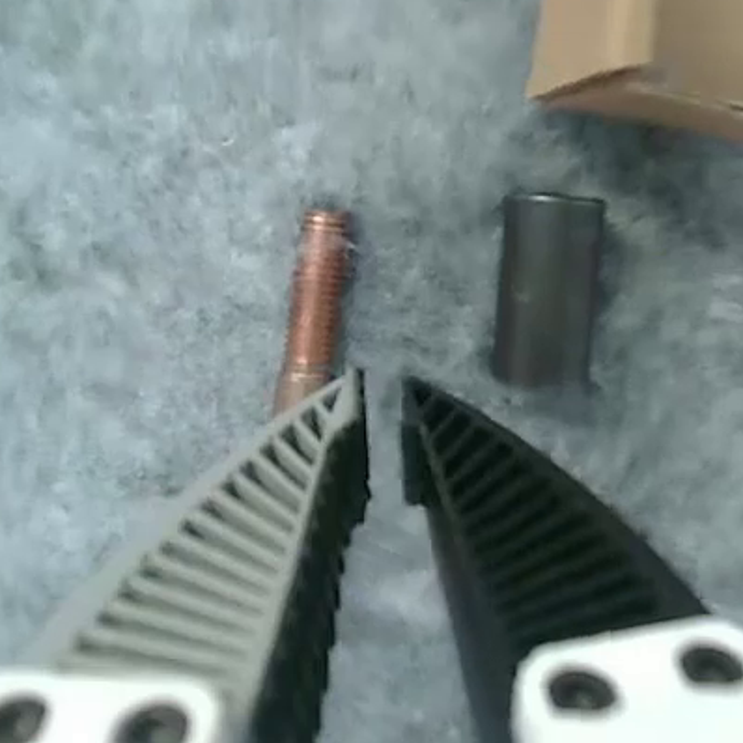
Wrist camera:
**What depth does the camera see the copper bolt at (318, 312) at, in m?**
Roughly 0.150 metres.

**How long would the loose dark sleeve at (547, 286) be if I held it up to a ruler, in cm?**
Best guess, 3.4 centimetres.

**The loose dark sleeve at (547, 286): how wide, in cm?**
Something like 1.9 centimetres.

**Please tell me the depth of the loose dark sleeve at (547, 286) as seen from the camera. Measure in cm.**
14.9 centimetres.

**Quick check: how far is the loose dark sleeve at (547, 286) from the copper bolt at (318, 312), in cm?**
I get 4.1 centimetres.

